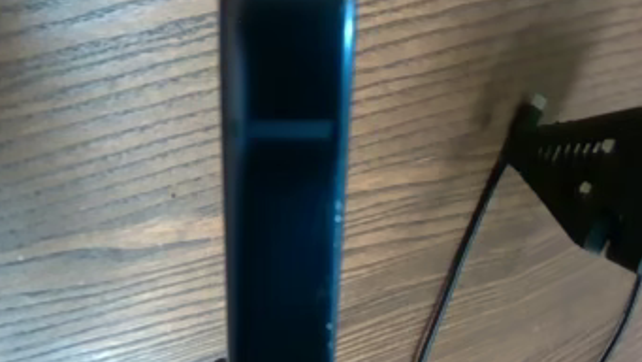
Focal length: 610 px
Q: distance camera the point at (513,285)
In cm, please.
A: 40 cm
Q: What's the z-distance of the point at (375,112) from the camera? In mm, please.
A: 301 mm
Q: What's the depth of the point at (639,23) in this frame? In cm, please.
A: 40 cm
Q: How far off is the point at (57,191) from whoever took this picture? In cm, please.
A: 23 cm
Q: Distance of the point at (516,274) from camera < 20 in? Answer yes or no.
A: yes
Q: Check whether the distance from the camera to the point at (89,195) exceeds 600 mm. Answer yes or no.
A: no
